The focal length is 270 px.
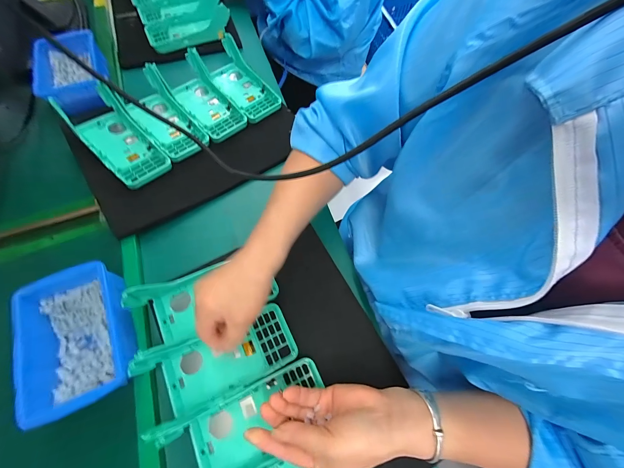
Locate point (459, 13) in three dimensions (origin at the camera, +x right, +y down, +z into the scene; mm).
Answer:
(113, -169, 203)

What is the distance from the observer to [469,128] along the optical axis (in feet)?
0.67

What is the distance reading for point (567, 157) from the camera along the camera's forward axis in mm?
137

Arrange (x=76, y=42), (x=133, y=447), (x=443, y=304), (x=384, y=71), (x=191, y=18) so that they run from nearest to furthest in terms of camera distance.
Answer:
(x=443, y=304)
(x=384, y=71)
(x=133, y=447)
(x=76, y=42)
(x=191, y=18)

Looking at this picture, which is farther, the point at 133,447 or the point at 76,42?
the point at 76,42

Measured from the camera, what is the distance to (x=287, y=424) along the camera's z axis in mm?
259

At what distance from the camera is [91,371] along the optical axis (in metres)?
0.30

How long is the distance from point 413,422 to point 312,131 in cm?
31.3

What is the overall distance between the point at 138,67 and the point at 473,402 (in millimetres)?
768

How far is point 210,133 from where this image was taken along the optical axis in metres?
0.46

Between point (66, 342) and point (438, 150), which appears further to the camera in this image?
point (66, 342)

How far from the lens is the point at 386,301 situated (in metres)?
0.28

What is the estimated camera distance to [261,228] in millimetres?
288

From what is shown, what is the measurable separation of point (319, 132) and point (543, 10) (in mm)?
195

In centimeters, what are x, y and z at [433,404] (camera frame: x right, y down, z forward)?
(11.8, 16.7, 25.9)

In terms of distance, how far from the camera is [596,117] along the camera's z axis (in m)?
0.13

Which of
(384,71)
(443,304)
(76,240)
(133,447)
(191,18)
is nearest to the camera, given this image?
(443,304)

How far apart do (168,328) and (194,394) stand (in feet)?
0.28

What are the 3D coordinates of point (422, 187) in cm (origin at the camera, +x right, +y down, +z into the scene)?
(10.5, -4.4, 25.3)

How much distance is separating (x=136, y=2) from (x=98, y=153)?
44.8cm

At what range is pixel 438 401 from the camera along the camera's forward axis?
0.862ft

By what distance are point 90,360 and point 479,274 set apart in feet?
1.40

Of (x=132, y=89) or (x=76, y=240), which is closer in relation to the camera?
(x=76, y=240)
